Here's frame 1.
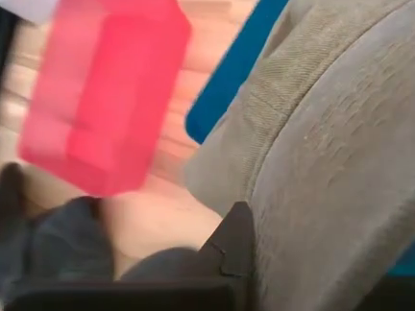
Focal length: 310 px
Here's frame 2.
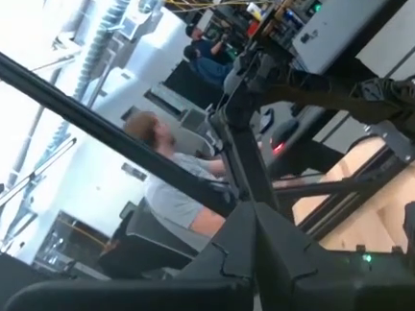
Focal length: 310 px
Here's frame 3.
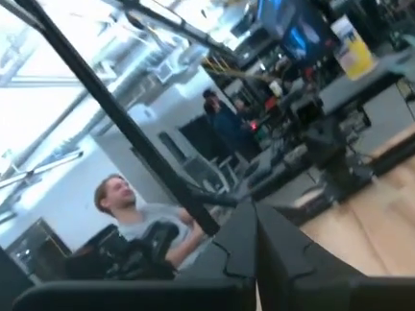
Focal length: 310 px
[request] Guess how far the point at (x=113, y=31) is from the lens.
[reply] 442.1 centimetres, roughly.
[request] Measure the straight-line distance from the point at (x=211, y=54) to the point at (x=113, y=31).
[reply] Straight line: 148.4 centimetres.
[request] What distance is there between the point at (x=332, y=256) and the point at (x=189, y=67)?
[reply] I'd say 522.9 centimetres.
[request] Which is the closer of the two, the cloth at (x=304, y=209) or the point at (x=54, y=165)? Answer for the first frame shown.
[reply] Pretty sure it's the cloth at (x=304, y=209).
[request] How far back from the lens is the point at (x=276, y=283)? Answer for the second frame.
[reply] The point at (x=276, y=283) sits about 7.3 centimetres away.
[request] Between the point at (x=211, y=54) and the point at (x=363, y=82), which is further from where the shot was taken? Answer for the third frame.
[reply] Looks like the point at (x=211, y=54).
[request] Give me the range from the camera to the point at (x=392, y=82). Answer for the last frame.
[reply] About 99.2 centimetres from the camera.
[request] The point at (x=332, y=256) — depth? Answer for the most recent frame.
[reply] Somewhere near 6.4 centimetres.
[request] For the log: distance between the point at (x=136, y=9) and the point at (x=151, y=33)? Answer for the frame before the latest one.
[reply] The distance is about 39.6 centimetres.
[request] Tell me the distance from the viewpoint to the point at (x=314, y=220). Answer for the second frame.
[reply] About 70.2 centimetres from the camera.
